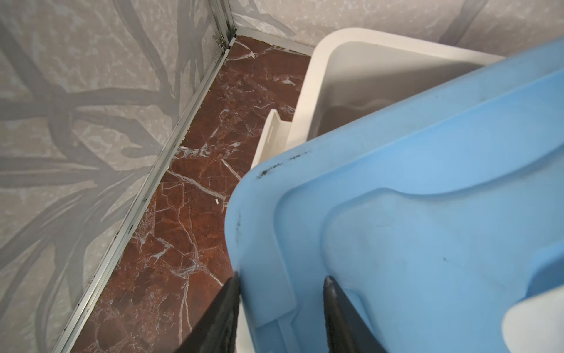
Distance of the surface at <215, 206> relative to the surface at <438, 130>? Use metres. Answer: 0.274 metres or so.
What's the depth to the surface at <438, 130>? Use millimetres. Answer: Depth: 114 millimetres.
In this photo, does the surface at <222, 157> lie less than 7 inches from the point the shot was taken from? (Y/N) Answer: N.
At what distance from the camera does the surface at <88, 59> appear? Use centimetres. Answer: Its depth is about 23.2 centimetres.
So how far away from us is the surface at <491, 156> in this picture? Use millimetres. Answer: Roughly 114 millimetres from the viewpoint.
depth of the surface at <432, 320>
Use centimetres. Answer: The surface at <432, 320> sits about 10.2 centimetres away.
